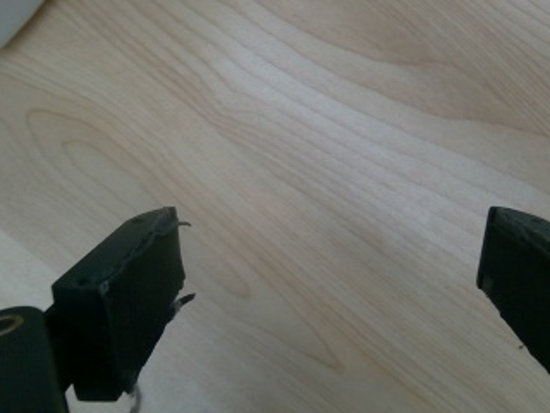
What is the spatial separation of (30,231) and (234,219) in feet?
0.292

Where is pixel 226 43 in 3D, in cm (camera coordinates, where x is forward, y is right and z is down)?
(16.6, -2.1, -7.2)

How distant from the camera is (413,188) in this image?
0.516 feet

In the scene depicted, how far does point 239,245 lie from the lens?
0.530ft

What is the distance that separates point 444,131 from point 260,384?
134 mm

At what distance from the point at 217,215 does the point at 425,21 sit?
0.125 metres

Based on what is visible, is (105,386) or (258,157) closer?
(105,386)

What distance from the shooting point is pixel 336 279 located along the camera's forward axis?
0.518 ft

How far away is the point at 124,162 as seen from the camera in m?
0.167

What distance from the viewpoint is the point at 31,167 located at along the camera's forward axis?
0.170 m

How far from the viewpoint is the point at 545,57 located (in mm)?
156

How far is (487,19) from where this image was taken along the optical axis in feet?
0.519

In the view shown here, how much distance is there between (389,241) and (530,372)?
81mm

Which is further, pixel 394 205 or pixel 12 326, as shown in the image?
pixel 394 205

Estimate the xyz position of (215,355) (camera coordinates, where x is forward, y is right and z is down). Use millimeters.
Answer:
(160, -25, 63)

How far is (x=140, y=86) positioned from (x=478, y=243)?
0.162 m

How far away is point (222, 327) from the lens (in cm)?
16.0

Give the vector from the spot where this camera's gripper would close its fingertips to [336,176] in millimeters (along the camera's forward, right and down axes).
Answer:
(48, 10, -19)

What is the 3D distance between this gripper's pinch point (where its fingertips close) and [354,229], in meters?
0.050

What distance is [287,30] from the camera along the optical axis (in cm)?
16.4

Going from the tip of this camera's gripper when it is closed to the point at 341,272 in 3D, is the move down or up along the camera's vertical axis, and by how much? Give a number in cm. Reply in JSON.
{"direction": "down", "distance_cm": 2.2}

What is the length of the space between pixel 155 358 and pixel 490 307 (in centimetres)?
14.4

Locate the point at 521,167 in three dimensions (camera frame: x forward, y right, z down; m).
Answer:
(0.154, 0.107, -0.017)

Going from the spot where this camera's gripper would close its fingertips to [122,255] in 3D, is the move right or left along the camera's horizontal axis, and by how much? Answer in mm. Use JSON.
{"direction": "left", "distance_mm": 45}

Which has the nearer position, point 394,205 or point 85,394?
point 85,394
